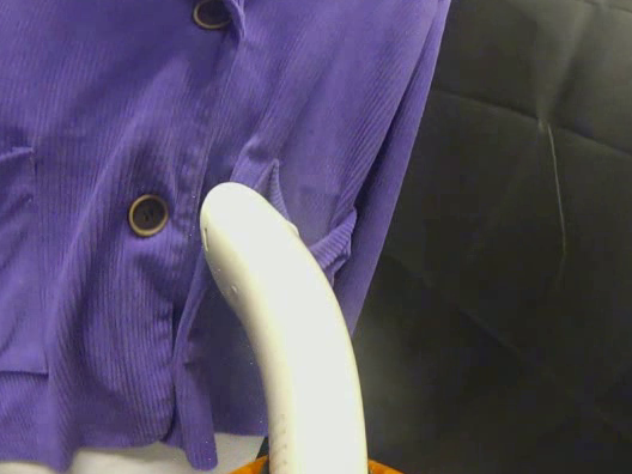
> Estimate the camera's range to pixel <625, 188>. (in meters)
0.375 m from the camera.
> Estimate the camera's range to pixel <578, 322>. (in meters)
0.398 m from the camera.
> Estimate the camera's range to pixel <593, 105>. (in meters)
0.420 m from the camera.
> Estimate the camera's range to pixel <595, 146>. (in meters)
0.415 m from the camera.
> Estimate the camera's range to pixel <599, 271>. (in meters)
0.390 m from the camera.
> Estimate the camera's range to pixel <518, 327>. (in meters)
0.463 m from the camera.
